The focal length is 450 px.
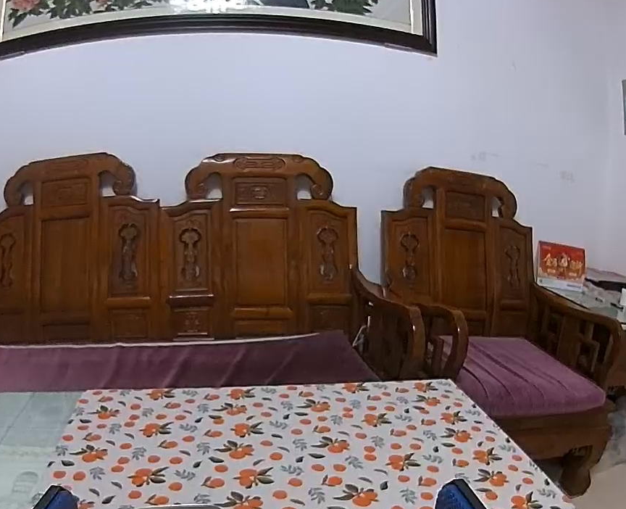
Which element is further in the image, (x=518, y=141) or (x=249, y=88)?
(x=518, y=141)

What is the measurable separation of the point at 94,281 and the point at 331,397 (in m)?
0.998

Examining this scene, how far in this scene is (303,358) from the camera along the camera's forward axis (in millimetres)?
1358

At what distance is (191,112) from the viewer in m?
1.533

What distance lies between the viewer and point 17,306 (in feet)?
4.474

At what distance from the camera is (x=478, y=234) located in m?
1.735

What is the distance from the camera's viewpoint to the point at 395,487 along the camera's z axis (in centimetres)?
59.7

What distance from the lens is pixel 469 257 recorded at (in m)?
1.723

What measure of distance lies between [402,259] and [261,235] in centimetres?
53.2

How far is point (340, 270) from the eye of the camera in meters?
1.615

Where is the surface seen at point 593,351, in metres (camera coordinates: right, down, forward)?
(1.014, 0.274, 1.343)

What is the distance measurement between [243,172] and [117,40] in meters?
0.725

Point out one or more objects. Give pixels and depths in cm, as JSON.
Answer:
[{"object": "orange-patterned tablecloth", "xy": [332, 464], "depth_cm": 65.0}]

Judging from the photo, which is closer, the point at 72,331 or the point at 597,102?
the point at 72,331

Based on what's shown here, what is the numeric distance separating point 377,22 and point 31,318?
5.656 feet

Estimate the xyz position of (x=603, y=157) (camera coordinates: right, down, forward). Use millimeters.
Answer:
(1459, -577, 1876)

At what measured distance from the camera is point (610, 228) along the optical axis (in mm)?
1903

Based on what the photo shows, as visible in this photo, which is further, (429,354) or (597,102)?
(597,102)
